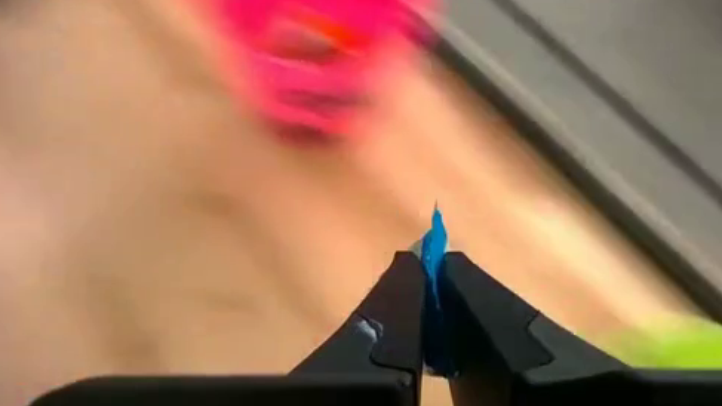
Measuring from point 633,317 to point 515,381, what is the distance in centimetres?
35.9

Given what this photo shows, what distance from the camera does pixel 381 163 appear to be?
1.319 feet

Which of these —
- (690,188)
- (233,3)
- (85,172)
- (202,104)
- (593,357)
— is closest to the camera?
(593,357)

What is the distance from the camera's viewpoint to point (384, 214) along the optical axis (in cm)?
38.1

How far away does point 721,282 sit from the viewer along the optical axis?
36.2 cm

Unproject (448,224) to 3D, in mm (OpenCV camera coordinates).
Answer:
(70, 17, 381)

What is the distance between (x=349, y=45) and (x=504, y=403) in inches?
14.51

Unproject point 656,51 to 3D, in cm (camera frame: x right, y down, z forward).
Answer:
(111.5, -57.4, 173.2)

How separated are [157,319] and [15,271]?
4.01 inches

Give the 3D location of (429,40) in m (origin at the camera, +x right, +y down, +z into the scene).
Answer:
(0.067, -0.158, 0.466)

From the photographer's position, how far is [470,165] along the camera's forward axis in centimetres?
40.9

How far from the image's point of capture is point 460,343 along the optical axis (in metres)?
0.086

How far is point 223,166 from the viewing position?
38.9 cm

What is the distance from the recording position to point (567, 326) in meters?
0.350

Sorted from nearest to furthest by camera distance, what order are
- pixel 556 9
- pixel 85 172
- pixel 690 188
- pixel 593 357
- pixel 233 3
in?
1. pixel 593 357
2. pixel 233 3
3. pixel 85 172
4. pixel 690 188
5. pixel 556 9

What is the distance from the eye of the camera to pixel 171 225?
363 millimetres

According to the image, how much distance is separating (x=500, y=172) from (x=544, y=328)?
35.4 cm

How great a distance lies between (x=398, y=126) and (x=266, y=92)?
5.20 inches

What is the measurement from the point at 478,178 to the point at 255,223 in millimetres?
185

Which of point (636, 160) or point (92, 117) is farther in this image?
point (636, 160)

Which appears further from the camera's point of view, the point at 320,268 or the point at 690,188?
the point at 690,188

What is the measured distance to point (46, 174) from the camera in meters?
0.373

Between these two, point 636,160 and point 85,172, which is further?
point 636,160
